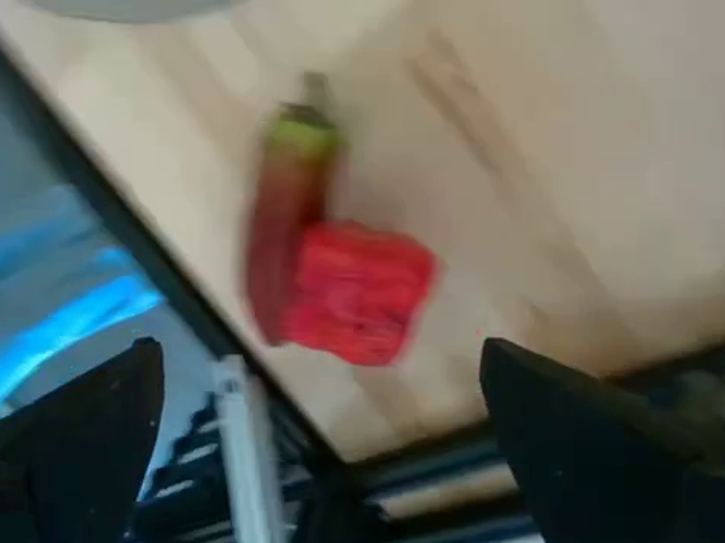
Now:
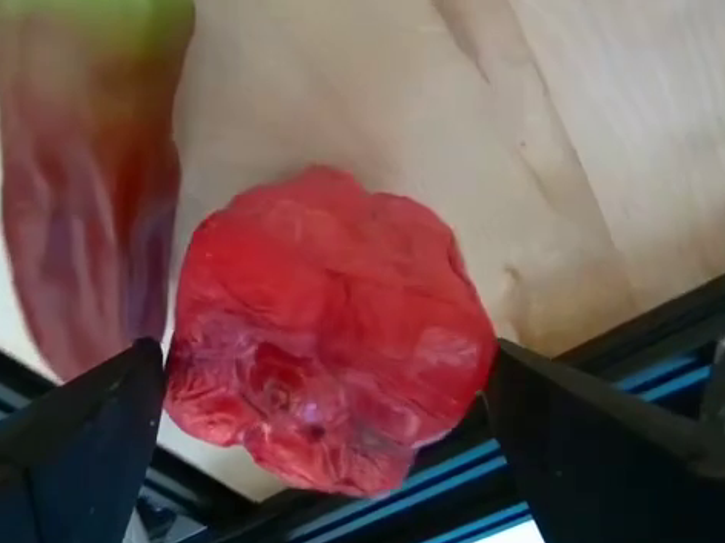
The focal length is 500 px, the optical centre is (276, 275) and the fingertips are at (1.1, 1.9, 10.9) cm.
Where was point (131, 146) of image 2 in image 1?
[304, 196]
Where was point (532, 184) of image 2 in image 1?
[539, 247]
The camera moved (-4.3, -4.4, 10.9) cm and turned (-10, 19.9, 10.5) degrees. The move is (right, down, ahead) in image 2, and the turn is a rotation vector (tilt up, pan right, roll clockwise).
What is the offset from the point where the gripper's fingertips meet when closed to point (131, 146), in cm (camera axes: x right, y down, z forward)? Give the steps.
In image 1: (304, 196)
Lens distortion: small
Corrected for the turn = (304, 196) rotated by (10, -19.9, -10.5) degrees = (98, 109)
Disparity in y = 109 − 146 = -37 px
Pixels from centre = 109 − 275 = -166 px
Depth = (focal length × move down − pixels from centre × move ahead) ÷ disparity = (500 × (-4.4) − (-166) × 10.9) ÷ (-37) = (-2200 − (-1809.4)) ÷ (-37) = -390.6 ÷ (-37) = 10.6 cm
Right of the camera = (x − centre x) × depth ÷ focal length = (131 − 276) × 10.6 ÷ 500 = -3.1 cm
Down from the camera = (y − centre y) × depth ÷ focal length = (146 − 275) × 10.6 ÷ 500 = -2.7 cm
Offset = (right, down, depth) − fingertips = (-3.1, -2.7, 10.6) − (1.1, 1.9, 10.9) = (-4.2, -4.6, -0.3) cm
Is that point where the fingertips would close? no
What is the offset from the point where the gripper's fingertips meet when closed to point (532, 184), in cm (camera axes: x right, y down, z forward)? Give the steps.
In image 1: (539, 247)
Lens distortion: small
Corrected for the turn = (539, 247) rotated by (10, -19.9, -10.5) degrees = (334, 136)
Disparity in x = 334 − 532 = -198 px
Pixels from centre = 334 − 276 = 58 px
Depth = (focal length × move right − pixels from centre × move ahead) ÷ disparity = (500 × (-4.3) − 58 × 10.9) ÷ (-198) = (-2150 − 632.2) ÷ (-198) = -2782.2 ÷ (-198) = 14.1 cm
Right of the camera = (x − centre x) × depth ÷ focal length = (532 − 276) × 14.1 ÷ 500 = 7.2 cm
Down from the camera = (y − centre y) × depth ÷ focal length = (184 − 275) × 14.1 ÷ 500 = -2.6 cm
Offset = (right, down, depth) − fingertips = (7.2, -2.6, 14.1) − (1.1, 1.9, 10.9) = (6.1, -4.5, 3.2) cm
Is that point where the fingertips would close? no
